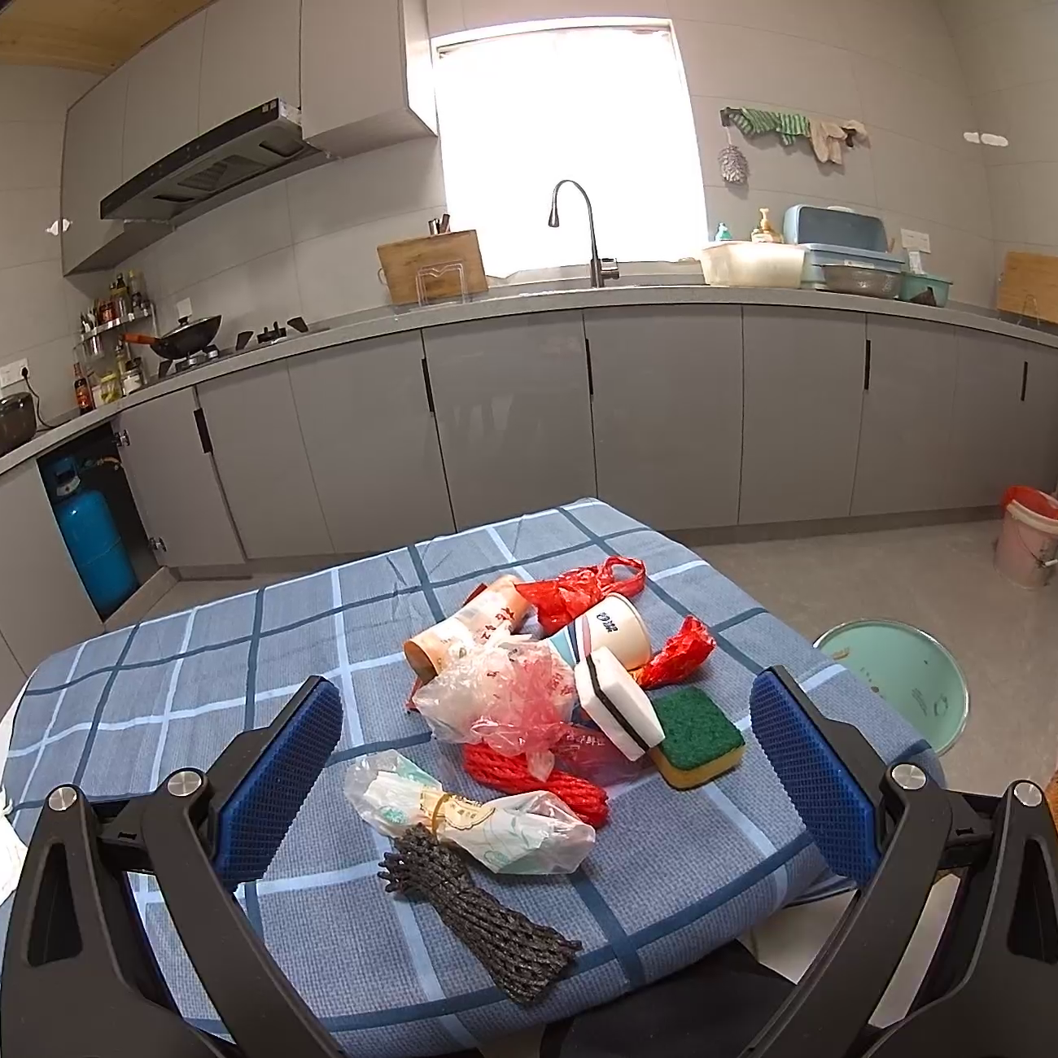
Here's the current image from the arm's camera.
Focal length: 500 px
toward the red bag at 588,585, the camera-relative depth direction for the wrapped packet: farther
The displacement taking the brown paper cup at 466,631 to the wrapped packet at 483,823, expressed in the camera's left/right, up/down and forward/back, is 1.3 inches right, 2.7 inches down and 7.6 inches back.
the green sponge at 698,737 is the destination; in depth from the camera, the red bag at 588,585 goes closer
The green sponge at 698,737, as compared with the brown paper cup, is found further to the right in the image.
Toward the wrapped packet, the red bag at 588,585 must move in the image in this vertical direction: down.
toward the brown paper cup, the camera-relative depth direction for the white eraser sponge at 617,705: farther
